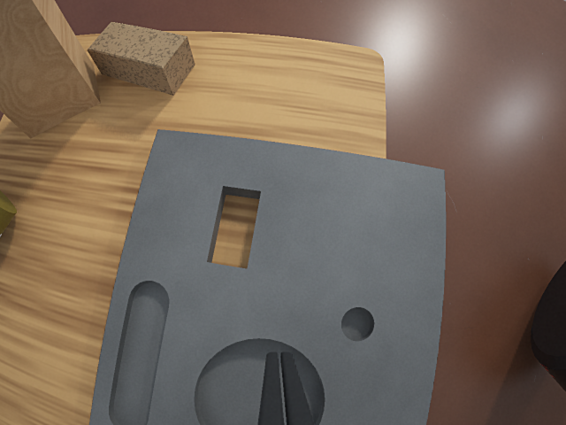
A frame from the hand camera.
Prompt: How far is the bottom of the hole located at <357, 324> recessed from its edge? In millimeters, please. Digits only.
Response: 7

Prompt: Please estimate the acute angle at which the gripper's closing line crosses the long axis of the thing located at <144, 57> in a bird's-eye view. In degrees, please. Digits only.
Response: 25

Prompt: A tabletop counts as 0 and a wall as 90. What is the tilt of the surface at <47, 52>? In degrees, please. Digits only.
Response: 90

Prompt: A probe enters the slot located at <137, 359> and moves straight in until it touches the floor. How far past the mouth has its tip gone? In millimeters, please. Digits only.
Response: 6

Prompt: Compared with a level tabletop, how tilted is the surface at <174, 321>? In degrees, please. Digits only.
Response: 0

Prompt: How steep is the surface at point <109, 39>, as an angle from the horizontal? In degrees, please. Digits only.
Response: 0

